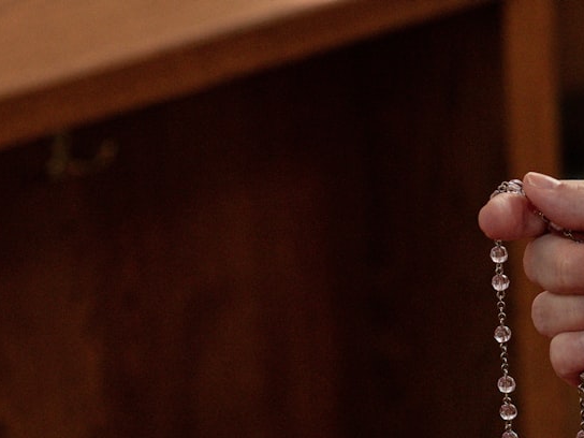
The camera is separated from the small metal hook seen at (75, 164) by 1.31 meters.
